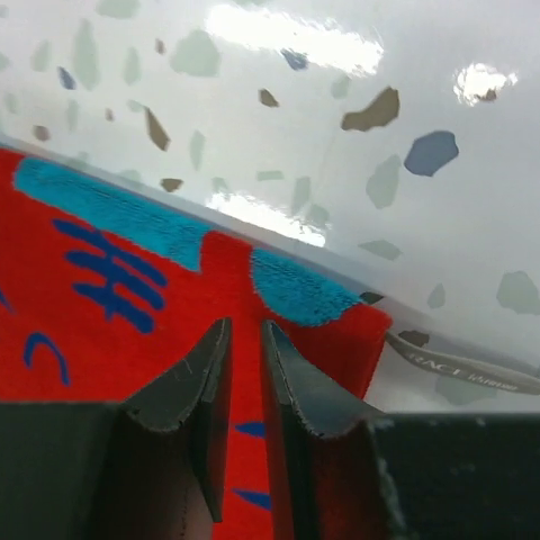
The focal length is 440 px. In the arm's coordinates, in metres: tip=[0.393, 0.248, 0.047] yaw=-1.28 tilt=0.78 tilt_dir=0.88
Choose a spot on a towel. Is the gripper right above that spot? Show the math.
Towel: at (86, 284)
Going straight down, the gripper lands at: (267, 314)
Error right in the image ≈ -0.104 m
Error up in the image ≈ -0.003 m
Image right, in the arm's axes = (cos(yaw), sin(yaw)) = (cos(-1.28), sin(-1.28)) = (0.287, -0.958)
Image up, in the arm's axes = (-sin(yaw), cos(yaw)) = (0.958, 0.287)
Move = error right × image right + error up × image up = -0.104 × (0.287, -0.958) + (-0.003) × (0.958, 0.287) = (-0.033, 0.099) m
Target = tip + move = (0.393, 0.248) + (-0.033, 0.099) = (0.360, 0.347) m
Distance to move = √((-0.033)² + 0.099²) = 0.104 m
Lined up (within 0.02 m)? 0.104 ≥ 0.02, so no
